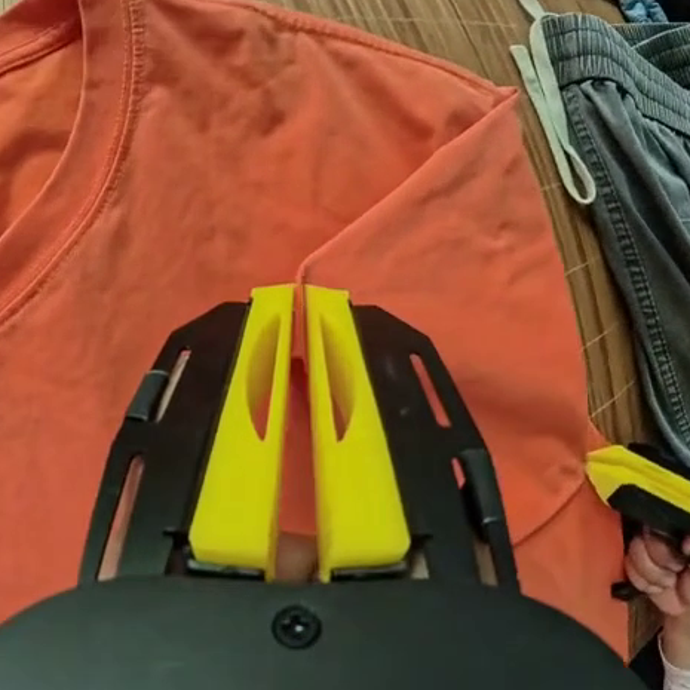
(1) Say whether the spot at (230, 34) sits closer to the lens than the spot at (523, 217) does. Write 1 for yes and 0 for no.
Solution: 1
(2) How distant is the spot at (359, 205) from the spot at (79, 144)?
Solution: Approximately 13.6 centimetres.
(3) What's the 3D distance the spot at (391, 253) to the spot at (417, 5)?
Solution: I get 18.3 centimetres.
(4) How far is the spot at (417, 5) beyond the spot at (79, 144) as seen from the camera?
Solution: That's about 8.4 centimetres.
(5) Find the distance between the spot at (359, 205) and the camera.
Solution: It's about 20.4 centimetres away.
